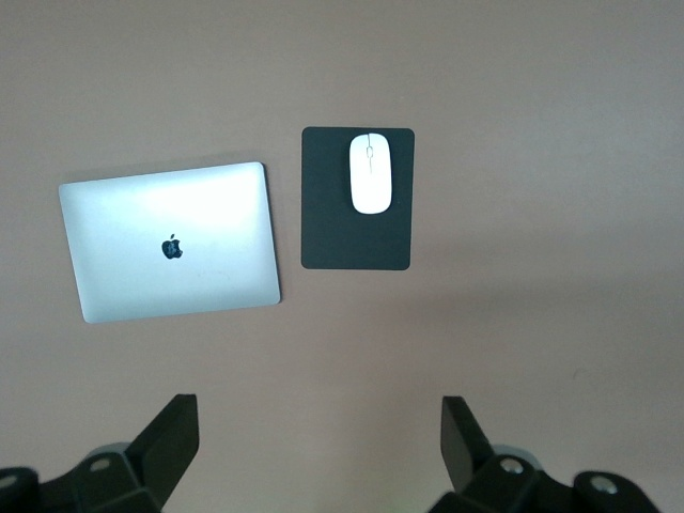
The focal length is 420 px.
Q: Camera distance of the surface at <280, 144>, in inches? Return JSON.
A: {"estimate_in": 23.9}
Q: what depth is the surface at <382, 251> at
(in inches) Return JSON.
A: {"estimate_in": 24.7}
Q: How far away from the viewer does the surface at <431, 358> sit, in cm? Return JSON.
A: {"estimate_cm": 64.9}
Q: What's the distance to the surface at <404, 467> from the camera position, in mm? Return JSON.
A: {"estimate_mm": 672}
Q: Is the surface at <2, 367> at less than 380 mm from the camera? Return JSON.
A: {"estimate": false}
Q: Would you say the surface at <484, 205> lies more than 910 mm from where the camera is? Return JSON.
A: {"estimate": false}
